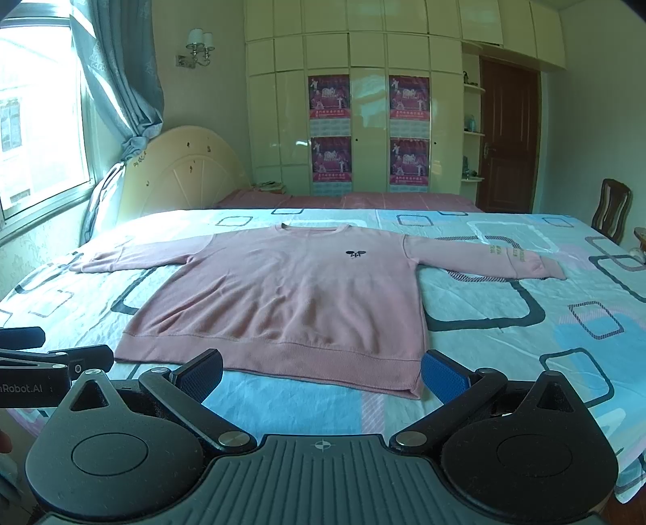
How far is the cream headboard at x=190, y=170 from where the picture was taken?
The depth is 1.59 metres.

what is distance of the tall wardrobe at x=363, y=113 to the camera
About 2.32 metres.

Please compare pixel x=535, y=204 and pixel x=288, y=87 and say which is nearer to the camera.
Going with pixel x=288, y=87.

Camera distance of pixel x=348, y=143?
The camera is 2.47 metres from pixel x=348, y=143.

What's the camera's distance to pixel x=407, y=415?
It's roughly 0.24 metres from the lens.

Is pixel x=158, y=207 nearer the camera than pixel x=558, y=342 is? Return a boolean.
False

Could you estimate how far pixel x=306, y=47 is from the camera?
The depth is 2.04 metres.

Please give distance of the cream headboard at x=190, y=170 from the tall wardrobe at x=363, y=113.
Roughly 1.57 metres in a straight line.

